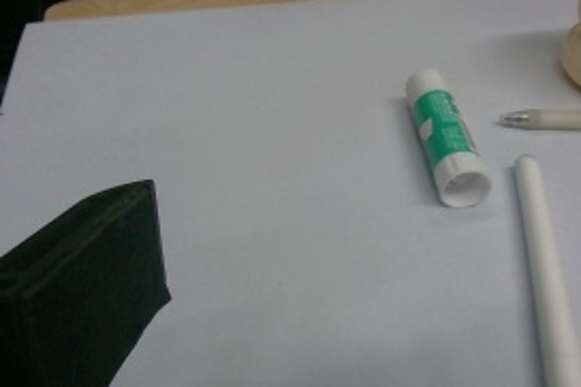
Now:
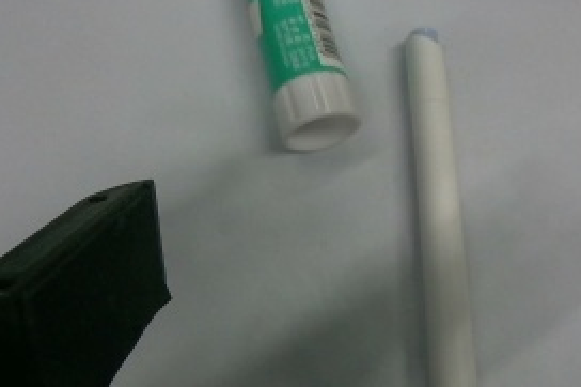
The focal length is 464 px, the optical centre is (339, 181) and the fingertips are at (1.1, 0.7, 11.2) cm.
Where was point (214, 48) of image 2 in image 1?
[390, 150]
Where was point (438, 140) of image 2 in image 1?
[542, 209]
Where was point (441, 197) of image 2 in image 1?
[543, 239]
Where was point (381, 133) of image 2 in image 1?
[499, 208]
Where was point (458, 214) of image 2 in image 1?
[556, 252]
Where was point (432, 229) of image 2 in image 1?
[539, 258]
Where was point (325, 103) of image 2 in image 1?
[474, 166]
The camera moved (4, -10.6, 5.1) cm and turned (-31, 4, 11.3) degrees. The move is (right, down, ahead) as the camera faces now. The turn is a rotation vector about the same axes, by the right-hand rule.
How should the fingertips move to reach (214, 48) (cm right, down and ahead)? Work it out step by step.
Same point in image 1: (390, 150)
Lens distortion: small
Corrected for the turn = (390, 150) rotated by (31, -4, -11.3) degrees = (327, -148)
Shift in y = -148 − 48 = -196 px
Pixels from centre = -148 − 181 = -329 px
Depth = (focal length × move down − pixels from centre × move ahead) / shift = (464 × (-10.6) − (-329) × 5.1) / (-196) = (-4918.4 − (-1677.9)) / (-196) = -3240.5 / (-196) = 16.5 cm
Right of the camera = (x − centre x) × depth / focal length = (214 − 339) × 16.5 / 464 = -4.4 cm
Down from the camera = (y − centre y) × depth / focal length = (48 − 181) × 16.5 / 464 = -4.7 cm
From the fingertips = (right, down, depth) − fingertips = (-4.4, -4.7, 16.5) − (1.1, 0.7, 11.2) = (-5.5, -5.4, 5.3) cm
Between the fingers? no
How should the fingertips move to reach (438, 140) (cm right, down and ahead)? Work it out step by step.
Same point in image 1: (542, 209)
Lens distortion: small
Corrected for the turn = (542, 209) rotated by (31, -4, -11.3) degrees = (506, -101)
Shift in y = -101 − 140 = -241 px
Pixels from centre = -101 − 181 = -282 px
Depth = (focal length × move down − pixels from centre × move ahead) / shift = (464 × (-10.6) − (-282) × 5.1) / (-241) = (-4918.4 − (-1438.2)) / (-241) = -3480.2 / (-241) = 14.4 cm
Right of the camera = (x − centre x) × depth / focal length = (438 − 339) × 14.4 / 464 = 3.1 cm
Down from the camera = (y − centre y) × depth / focal length = (140 − 181) × 14.4 / 464 = -1.3 cm
From the fingertips = (right, down, depth) − fingertips = (3.1, -1.3, 14.4) − (1.1, 0.7, 11.2) = (2.0, -2.0, 3.2) cm
Between the fingers? no
